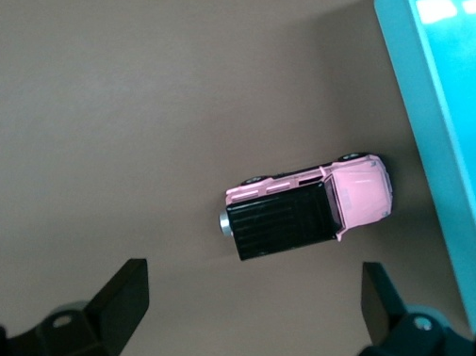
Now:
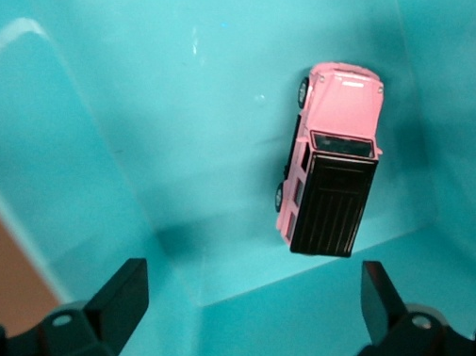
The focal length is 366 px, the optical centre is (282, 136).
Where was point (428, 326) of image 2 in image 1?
on the gripper
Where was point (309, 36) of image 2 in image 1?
out of view
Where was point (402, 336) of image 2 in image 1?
on the gripper
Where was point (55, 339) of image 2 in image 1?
on the gripper
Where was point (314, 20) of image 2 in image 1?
out of view
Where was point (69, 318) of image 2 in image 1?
on the gripper
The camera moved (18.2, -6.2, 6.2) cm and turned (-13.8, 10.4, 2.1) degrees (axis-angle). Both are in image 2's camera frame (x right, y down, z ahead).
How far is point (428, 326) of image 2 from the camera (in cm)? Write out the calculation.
Match in image 1: it moves with the camera, so can't triangulate
Estimated depth: about 10.2 cm
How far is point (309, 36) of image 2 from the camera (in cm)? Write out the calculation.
Match in image 1: out of view, so can't triangulate
Estimated depth: about 24.2 cm
